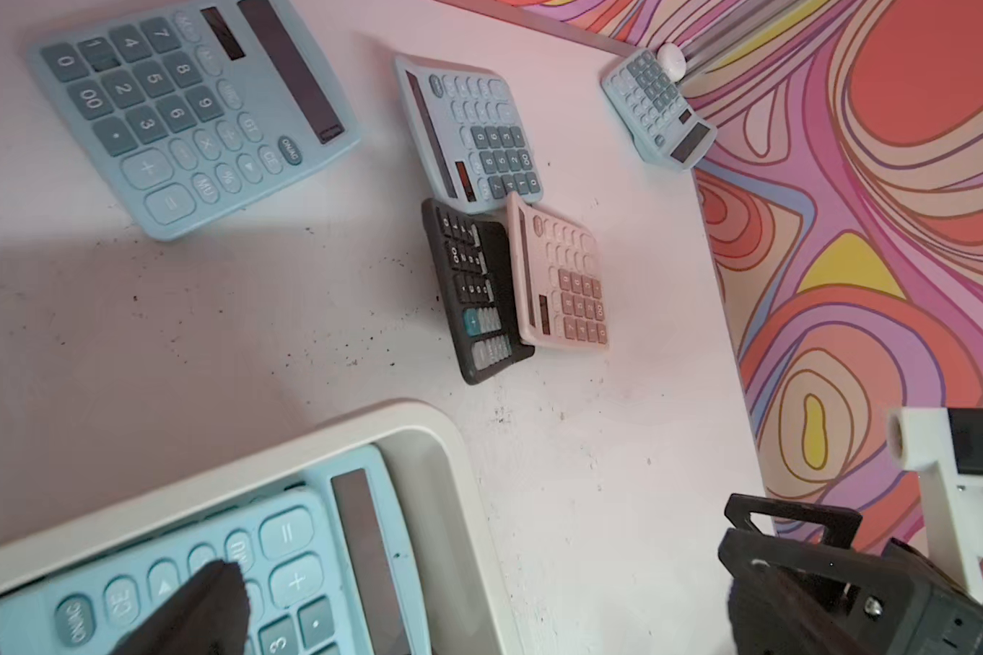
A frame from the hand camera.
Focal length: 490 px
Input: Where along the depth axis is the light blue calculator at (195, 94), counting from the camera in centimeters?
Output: It's about 29.8 centimeters away.
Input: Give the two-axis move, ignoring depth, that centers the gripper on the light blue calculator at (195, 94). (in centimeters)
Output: That's 19.5 centimeters to the left and 6.8 centimeters up.
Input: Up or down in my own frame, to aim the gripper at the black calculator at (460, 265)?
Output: In the gripper's frame, the vertical direction toward the black calculator at (460, 265) is down.
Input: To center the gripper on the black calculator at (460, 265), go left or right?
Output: Pretty sure it's left.
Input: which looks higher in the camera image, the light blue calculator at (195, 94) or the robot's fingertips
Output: In the camera image, the light blue calculator at (195, 94) appears higher than the robot's fingertips.
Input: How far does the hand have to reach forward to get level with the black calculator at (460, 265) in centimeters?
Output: The black calculator at (460, 265) is 24.7 centimeters ahead.
